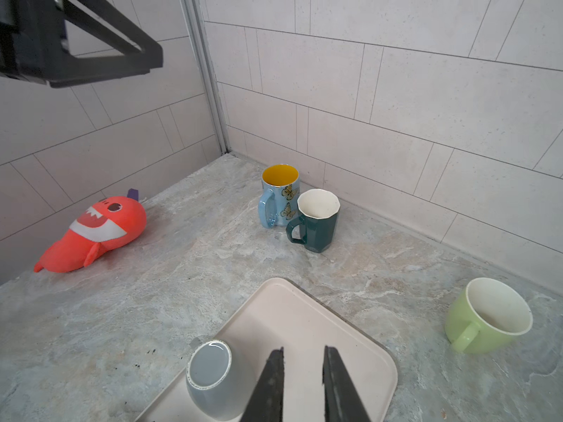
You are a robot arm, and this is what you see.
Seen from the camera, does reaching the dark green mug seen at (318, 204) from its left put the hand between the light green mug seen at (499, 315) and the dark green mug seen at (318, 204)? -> No
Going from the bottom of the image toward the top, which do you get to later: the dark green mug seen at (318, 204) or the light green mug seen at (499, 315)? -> The dark green mug
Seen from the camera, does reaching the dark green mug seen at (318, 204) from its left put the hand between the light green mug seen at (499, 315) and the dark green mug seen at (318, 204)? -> No
